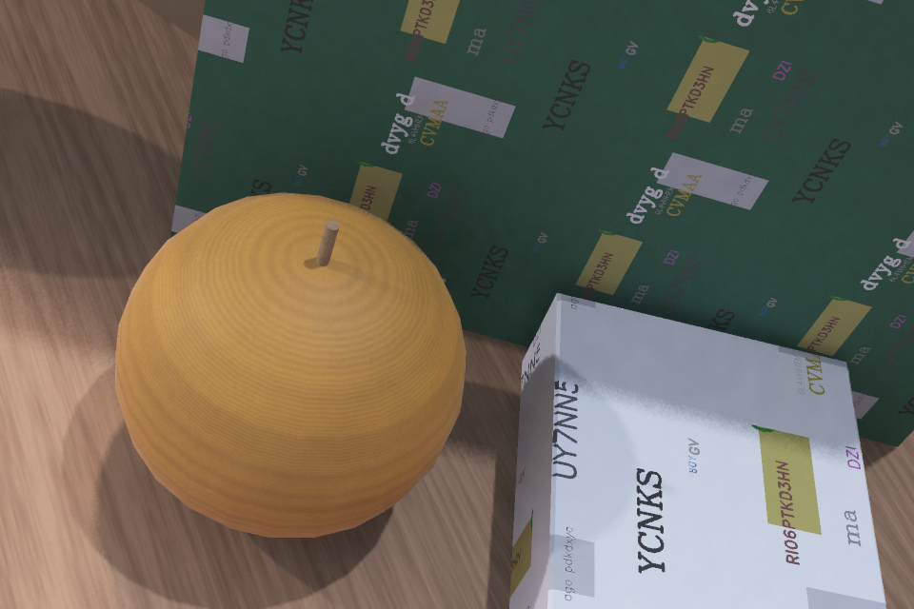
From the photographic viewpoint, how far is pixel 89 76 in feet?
1.137

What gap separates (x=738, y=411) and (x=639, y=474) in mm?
34

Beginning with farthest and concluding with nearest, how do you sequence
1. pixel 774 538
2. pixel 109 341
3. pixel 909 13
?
pixel 109 341 > pixel 774 538 > pixel 909 13

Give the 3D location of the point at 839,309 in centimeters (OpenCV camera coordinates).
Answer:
(9.0, 0.1, 30.2)

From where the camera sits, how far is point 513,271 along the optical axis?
0.306 metres

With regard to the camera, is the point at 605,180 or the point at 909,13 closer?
the point at 909,13

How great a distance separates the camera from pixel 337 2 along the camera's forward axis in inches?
10.03

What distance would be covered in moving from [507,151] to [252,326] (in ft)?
0.252

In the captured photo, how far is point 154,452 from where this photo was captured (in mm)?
242

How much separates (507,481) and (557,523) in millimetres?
40

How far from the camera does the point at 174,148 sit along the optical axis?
338mm

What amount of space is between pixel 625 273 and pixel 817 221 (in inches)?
1.79

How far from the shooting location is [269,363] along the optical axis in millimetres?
229

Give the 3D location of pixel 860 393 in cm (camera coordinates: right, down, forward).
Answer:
(10.1, 2.2, 32.4)

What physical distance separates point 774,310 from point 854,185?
0.139ft

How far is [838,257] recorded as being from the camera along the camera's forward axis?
11.41 inches

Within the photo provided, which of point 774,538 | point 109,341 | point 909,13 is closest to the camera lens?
point 909,13

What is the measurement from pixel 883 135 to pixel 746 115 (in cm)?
2.8

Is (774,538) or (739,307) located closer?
(774,538)

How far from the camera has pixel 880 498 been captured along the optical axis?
32.6cm

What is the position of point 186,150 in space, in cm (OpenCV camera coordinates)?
(-6.1, -3.5, 29.0)

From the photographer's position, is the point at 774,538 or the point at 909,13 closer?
the point at 909,13

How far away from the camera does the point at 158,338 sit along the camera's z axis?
23.6 cm
